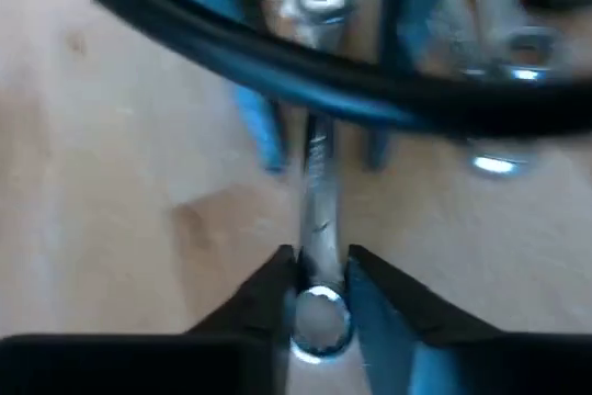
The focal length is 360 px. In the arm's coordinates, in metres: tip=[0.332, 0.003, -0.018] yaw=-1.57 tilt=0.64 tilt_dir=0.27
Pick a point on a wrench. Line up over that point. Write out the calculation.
Wrench: at (318, 237)
Spot straight below the gripper: (326, 262)
Gap right in the picture ≈ -0.001 m
Gap up in the picture ≈ 0.006 m
Picture right, in the arm's axes = (cos(yaw), sin(yaw)) = (cos(-1.57), sin(-1.57)) = (0.001, -1.000)
Picture up, in the arm's axes = (-sin(yaw), cos(yaw)) = (1.000, 0.001)
Move = gap right × picture right + gap up × picture up = -0.001 × (0.001, -1.000) + 0.006 × (1.000, 0.001) = (0.006, 0.001) m
Target = tip + move = (0.332, 0.003) + (0.006, 0.001) = (0.338, 0.004) m
Distance to move = √(0.006² + 0.001²) = 0.006 m
Lined up already (within 0.02 m)? 0.006 < 0.02, so yes
